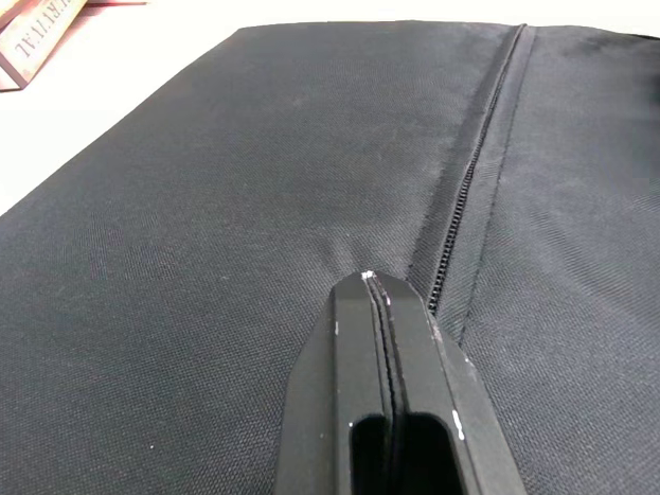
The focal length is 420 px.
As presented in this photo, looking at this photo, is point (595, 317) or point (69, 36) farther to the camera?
point (69, 36)

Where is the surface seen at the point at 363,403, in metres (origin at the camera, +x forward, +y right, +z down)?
(0.057, 0.005, 0.021)

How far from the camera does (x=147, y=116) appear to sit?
203mm

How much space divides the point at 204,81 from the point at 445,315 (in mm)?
186

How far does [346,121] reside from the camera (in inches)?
7.09

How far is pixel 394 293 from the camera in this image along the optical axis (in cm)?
7.9

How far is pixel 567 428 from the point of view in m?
0.086

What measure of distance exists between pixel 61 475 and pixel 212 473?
34mm

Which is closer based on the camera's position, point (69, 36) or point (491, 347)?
point (491, 347)

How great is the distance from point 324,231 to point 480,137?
3.08 inches

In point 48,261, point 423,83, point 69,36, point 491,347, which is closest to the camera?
point 491,347

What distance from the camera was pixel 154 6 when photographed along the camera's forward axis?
1.713 feet

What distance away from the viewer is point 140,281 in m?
0.124

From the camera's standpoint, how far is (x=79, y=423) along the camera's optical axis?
0.096 meters

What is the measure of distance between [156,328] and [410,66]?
0.175 meters

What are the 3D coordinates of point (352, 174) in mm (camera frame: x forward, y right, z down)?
(150, 8, -26)

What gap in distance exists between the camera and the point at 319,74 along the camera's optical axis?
0.213 m

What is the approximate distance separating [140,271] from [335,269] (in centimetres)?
6.0

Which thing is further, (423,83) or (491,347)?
(423,83)

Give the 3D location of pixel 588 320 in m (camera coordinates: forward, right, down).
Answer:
(0.104, 0.065, 0.018)

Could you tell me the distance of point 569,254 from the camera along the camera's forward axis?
0.119m

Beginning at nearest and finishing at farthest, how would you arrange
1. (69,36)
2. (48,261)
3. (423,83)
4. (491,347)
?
(491,347), (48,261), (423,83), (69,36)

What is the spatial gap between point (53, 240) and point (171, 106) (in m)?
0.095
